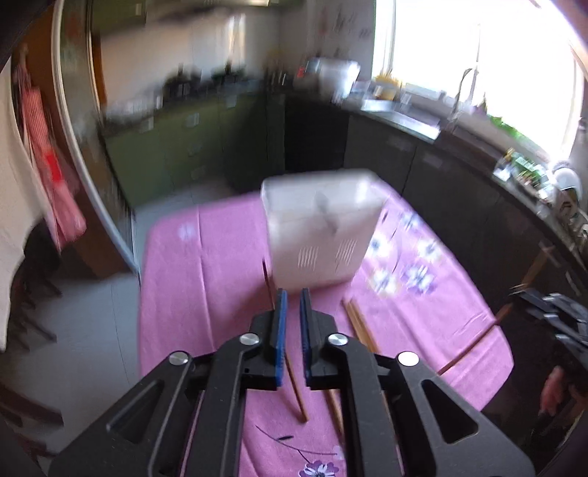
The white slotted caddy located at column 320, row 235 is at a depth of 261 mm.
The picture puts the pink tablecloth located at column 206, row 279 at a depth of 358 mm.
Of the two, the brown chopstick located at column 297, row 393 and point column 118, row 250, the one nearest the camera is the brown chopstick located at column 297, row 393.
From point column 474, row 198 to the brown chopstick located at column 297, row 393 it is 873 mm.
